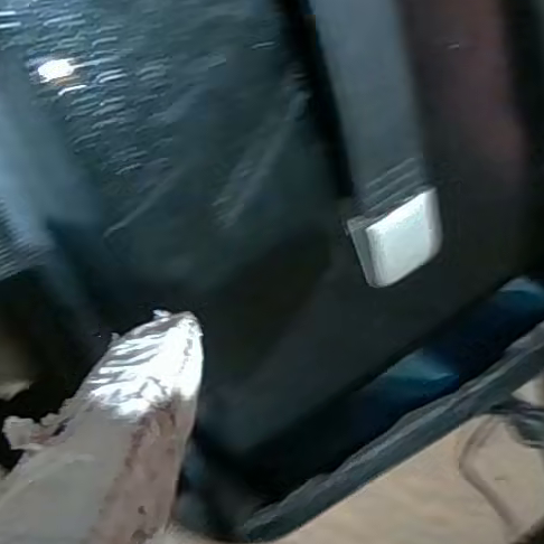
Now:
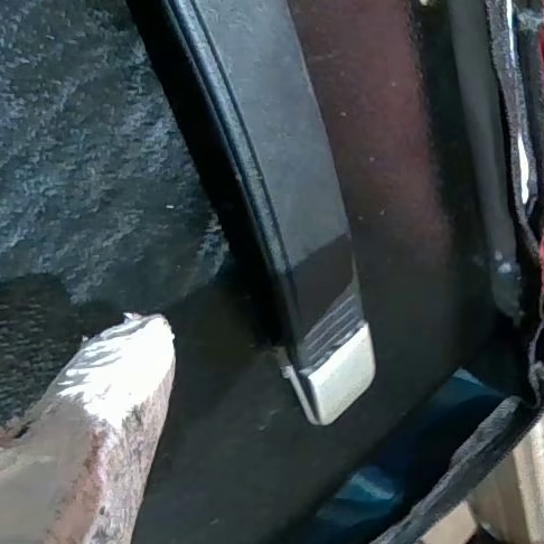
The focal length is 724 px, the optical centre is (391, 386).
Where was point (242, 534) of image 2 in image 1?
[301, 382]
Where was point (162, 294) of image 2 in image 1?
[245, 134]
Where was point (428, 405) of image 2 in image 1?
[489, 301]
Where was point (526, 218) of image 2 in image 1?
out of view
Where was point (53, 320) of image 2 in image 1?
[150, 135]
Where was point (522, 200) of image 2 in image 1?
out of view
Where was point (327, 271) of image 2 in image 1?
[392, 134]
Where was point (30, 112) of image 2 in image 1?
out of view
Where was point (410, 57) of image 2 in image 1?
out of view
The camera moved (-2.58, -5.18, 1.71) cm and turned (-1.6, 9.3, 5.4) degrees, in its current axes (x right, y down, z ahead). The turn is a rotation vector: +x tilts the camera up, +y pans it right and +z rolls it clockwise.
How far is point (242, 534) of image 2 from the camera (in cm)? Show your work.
Match in image 1: (301, 382)
Lens distortion: small
With the camera's turn undone = (301, 382) rotated by (1.6, -9.3, -5.4) degrees = (177, 376)
Parallax in y = 376 - 534 = -158 px
Pixels from centre = 376 - 386 = -10 px
Depth = (focal length * move down - pixels from centre * move ahead) / parallax = (724 * (-5.18) - (-10) * 1.71) / (-158) = (-3750.32 - (-17.1)) / (-158) = -3733.22 / (-158) = 23.6 cm
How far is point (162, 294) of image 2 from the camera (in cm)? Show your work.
Match in image 1: (245, 134)
Lens distortion: small
With the camera's turn undone = (245, 134) rotated by (1.6, -9.3, -5.4) degrees = (89, 119)
Parallax in y = 119 - 294 = -175 px
Pixels from centre = 119 - 386 = -267 px
Depth = (focal length * move down - pixels from centre * move ahead) / parallax = (724 * (-5.18) - (-267) * 1.71) / (-175) = (-3750.32 - (-456.57)) / (-175) = -3293.75 / (-175) = 18.8 cm
